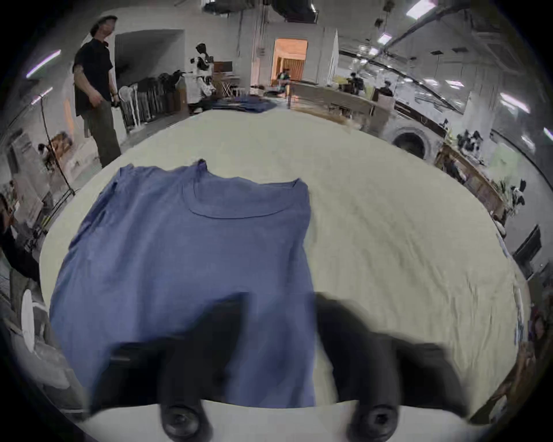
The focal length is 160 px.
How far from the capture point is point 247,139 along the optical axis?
38.6 cm

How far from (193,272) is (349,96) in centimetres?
148.5

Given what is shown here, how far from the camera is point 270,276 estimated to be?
12.4 centimetres

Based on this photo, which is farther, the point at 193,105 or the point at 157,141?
the point at 193,105

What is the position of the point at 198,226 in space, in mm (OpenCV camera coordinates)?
(-98, 6, 192)

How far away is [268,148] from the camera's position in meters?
0.362

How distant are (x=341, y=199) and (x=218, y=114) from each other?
616mm

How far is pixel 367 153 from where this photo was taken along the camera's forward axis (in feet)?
1.486

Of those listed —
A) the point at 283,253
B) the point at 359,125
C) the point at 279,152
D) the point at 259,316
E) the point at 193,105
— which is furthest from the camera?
the point at 193,105

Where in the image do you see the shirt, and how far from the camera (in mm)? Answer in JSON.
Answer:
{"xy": [184, 253], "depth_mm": 165}

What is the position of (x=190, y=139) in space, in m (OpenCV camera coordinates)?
(-0.239, -0.228, 0.377)

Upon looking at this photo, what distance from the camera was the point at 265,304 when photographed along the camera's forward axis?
4.20 inches

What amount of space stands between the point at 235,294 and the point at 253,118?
610mm

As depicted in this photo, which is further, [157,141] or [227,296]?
[157,141]

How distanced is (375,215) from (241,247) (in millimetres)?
224

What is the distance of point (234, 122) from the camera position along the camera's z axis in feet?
1.600

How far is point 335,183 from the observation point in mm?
294

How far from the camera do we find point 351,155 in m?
0.411
